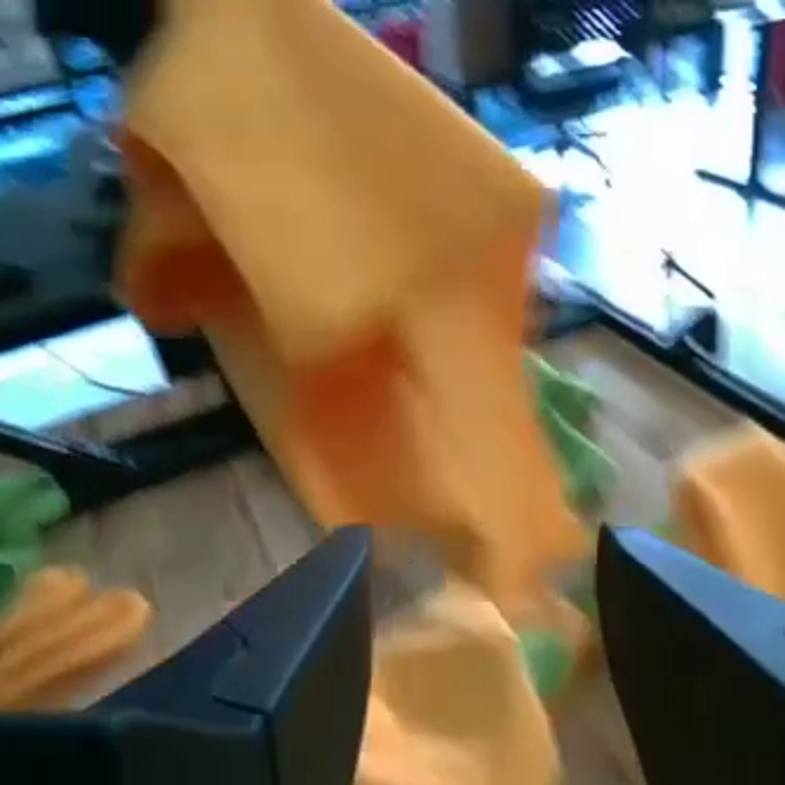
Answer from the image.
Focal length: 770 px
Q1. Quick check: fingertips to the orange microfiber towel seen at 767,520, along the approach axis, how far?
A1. 30.9 centimetres

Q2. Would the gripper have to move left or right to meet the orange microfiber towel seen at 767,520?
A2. Right

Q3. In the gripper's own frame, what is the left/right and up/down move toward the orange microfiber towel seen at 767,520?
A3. Right: 19.3 centimetres / down: 15.8 centimetres

